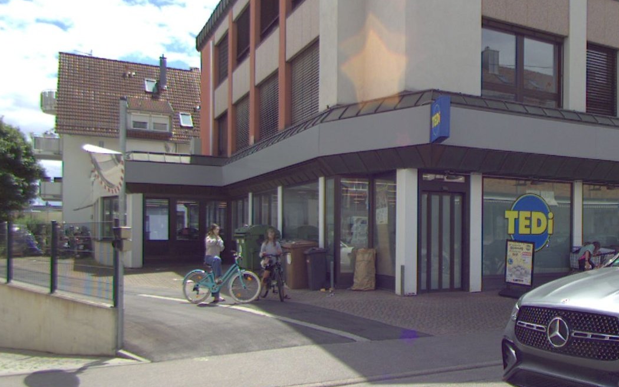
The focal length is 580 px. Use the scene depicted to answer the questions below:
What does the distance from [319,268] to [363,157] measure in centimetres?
266

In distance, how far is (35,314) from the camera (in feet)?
33.1

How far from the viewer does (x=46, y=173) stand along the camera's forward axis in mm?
43308

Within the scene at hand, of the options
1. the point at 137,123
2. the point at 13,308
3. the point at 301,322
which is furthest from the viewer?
the point at 137,123

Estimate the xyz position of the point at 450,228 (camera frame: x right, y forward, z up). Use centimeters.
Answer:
(308, 1234, -72)

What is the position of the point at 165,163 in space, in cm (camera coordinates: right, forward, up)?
(-501, 2190, 100)

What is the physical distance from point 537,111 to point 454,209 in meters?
2.74

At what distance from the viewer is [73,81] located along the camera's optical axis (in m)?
40.5

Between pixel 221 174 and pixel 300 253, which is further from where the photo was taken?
pixel 221 174

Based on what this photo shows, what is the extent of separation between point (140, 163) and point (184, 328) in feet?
46.2

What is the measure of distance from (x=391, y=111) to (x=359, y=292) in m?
3.50

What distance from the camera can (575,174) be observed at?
13357mm

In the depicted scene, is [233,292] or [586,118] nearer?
[233,292]

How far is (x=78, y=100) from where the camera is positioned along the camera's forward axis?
39.3m

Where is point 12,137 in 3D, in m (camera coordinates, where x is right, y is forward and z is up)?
(-20.22, 44.58, 3.60)

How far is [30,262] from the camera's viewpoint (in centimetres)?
1089

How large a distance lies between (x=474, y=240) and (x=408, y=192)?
1.94 m

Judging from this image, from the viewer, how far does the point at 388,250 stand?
12.7 metres

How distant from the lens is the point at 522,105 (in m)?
12.0

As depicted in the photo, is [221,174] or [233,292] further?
[221,174]

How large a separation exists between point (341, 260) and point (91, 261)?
13746 millimetres

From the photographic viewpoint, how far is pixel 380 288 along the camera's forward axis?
40.0ft

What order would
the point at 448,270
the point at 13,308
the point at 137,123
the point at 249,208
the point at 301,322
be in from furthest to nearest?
1. the point at 137,123
2. the point at 249,208
3. the point at 448,270
4. the point at 13,308
5. the point at 301,322
